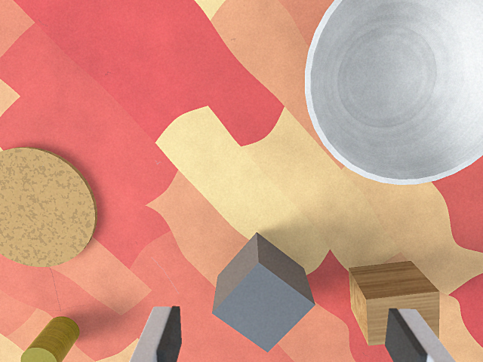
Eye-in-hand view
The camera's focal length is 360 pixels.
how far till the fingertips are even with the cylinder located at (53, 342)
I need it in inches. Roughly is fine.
Roughly 5 in
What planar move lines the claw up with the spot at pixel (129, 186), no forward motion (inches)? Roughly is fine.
Left by 4 in / up by 0 in
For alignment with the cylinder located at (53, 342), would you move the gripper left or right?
Left
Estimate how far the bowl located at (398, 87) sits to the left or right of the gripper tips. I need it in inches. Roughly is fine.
Right by 3 in
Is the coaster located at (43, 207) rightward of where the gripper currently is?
No
